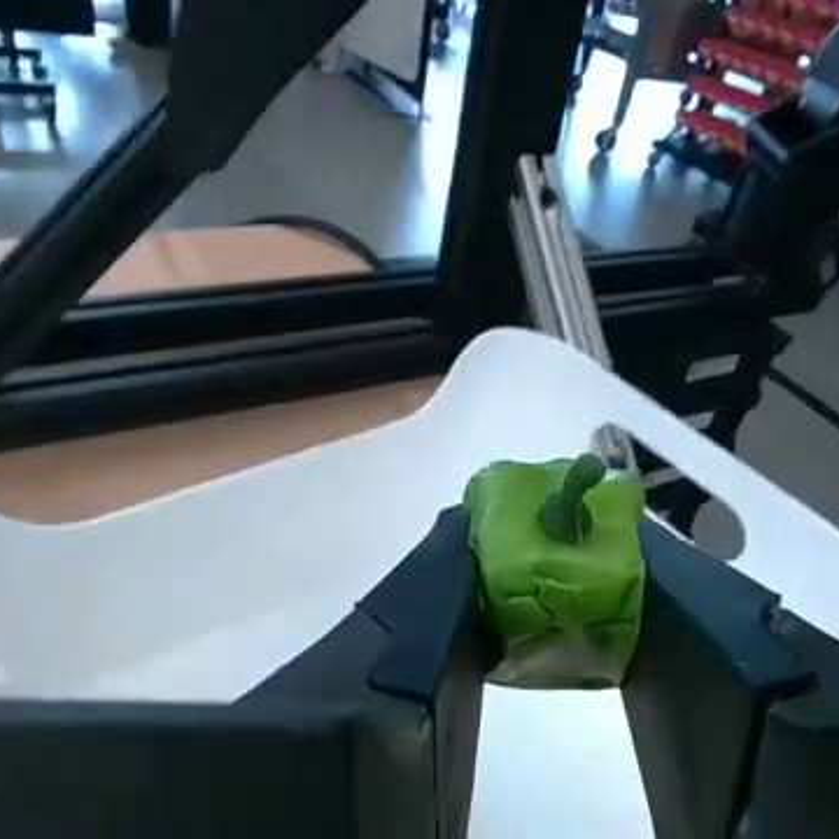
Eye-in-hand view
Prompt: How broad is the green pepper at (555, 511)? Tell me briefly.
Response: Best guess: 1.9 centimetres.

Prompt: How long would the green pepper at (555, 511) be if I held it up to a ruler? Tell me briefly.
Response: It's about 2.8 centimetres long.

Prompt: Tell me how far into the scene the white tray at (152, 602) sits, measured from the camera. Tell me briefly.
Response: Approximately 20.7 centimetres.

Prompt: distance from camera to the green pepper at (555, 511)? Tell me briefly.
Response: Roughly 9.1 centimetres from the viewpoint.

